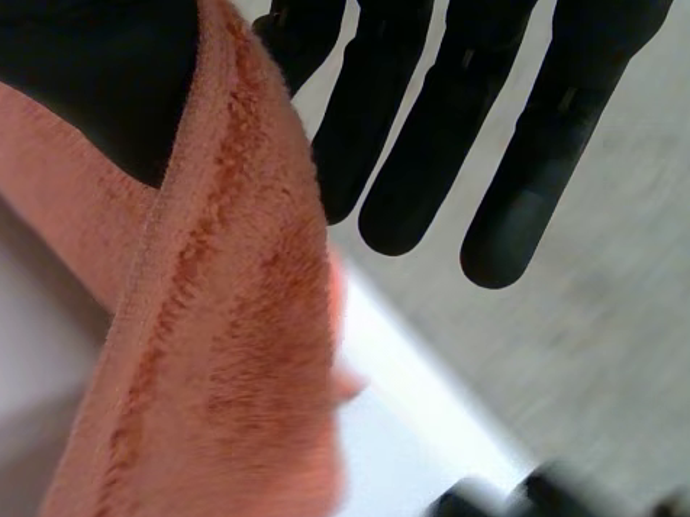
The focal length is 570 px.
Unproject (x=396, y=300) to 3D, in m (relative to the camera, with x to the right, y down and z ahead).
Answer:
(0.053, 0.044, 0.594)

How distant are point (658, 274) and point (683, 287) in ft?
0.074

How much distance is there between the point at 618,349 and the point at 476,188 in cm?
19.7

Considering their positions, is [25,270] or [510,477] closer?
[25,270]

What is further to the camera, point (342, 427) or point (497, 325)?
point (497, 325)

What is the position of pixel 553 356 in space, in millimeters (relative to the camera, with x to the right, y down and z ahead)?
(197, 94, 550)

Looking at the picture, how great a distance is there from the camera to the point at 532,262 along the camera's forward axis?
548 millimetres

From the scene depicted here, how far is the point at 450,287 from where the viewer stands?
22.66 inches

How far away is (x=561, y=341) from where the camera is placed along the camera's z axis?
21.50 inches

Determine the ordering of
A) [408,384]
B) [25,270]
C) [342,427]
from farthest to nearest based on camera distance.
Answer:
[408,384] → [342,427] → [25,270]

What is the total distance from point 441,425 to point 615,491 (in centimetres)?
20.4

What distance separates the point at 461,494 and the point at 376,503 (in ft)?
0.155

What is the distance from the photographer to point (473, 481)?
1.442 feet

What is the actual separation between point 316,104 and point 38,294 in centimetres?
41.4

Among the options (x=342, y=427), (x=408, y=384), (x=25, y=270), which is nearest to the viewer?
(x=25, y=270)

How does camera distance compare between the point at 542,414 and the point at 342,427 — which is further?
the point at 542,414

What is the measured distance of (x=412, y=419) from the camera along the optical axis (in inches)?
17.22

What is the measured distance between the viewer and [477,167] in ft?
1.824

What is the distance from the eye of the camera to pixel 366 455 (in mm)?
347

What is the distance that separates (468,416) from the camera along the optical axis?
545mm

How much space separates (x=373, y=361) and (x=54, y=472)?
0.303 m

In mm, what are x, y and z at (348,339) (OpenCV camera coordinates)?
(2, 66, 462)

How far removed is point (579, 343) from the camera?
1.776 ft
